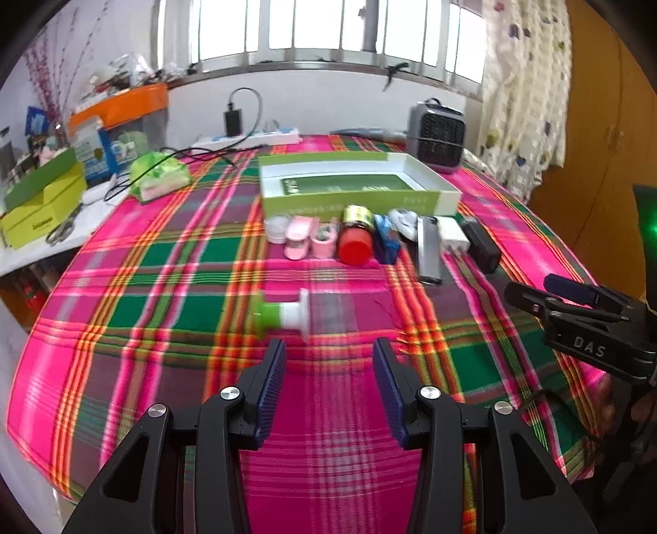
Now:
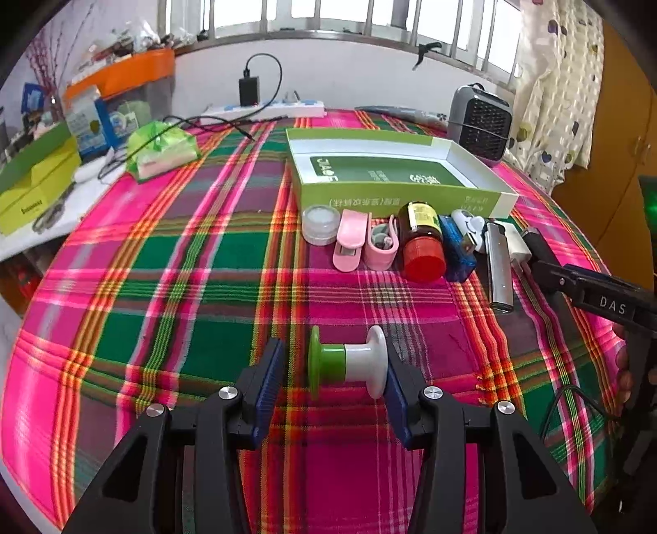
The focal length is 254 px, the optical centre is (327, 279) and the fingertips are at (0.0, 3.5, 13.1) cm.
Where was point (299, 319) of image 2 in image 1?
[256, 292]
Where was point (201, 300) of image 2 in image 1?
[191, 283]
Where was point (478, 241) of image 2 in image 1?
[410, 231]
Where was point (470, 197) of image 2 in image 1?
[408, 198]
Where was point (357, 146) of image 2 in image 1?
[322, 167]
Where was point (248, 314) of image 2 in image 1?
[221, 290]
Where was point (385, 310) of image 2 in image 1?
[322, 284]
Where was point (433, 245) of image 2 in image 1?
[361, 234]
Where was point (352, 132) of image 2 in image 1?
[318, 155]
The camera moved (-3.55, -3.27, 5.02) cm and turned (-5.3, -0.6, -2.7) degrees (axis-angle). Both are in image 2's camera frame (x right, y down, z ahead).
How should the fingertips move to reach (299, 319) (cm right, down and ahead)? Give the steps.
Match in image 1: (256, 292)
Lens distortion: small
With the camera's turn undone = (256, 292) rotated by (5.3, 0.6, 2.7) degrees = (259, 265)
Shift in y = 265 − 319 = -54 px
Pixels from centre = 265 − 279 = -14 px
Depth = (focal length × move down − pixels from centre × move ahead) / shift = (254 × (-3.27) − (-14) × 5.02) / (-54) = (-830.58 − (-70.28)) / (-54) = -760.3 / (-54) = 14.1 cm
Right of the camera = (x − centre x) × depth / focal length = (299 − 327) × 14.1 / 254 = -1.6 cm
Down from the camera = (y − centre y) × depth / focal length = (319 − 279) × 14.1 / 254 = 2.2 cm
Offset = (right, down, depth) − fingertips = (-1.6, 2.2, 14.1) − (0.0, 3.5, 13.1) = (-1.6, -1.3, 1.0) cm
Between the fingers? maybe
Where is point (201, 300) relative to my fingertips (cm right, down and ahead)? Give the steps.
Match in image 1: (191, 283)
Lens distortion: large, but it mostly cancels out here
With the camera's turn undone = (191, 283) rotated by (5.3, 0.6, 2.7) degrees = (194, 253)
Shift in y = 253 − 300 = -47 px
Pixels from centre = 253 − 279 = -26 px
Depth = (focal length × move down − pixels from centre × move ahead) / shift = (254 × (-3.27) − (-26) × 5.02) / (-47) = (-830.58 − (-130.52)) / (-47) = -700.06 / (-47) = 14.9 cm
Right of the camera ≈ -8.1 cm
Down from the camera ≈ 1.4 cm
Offset = (right, down, depth) − fingertips = (-8.1, 1.4, 14.9) − (0.0, 3.5, 13.1) = (-8.1, -2.1, 1.8) cm
Between the fingers? no
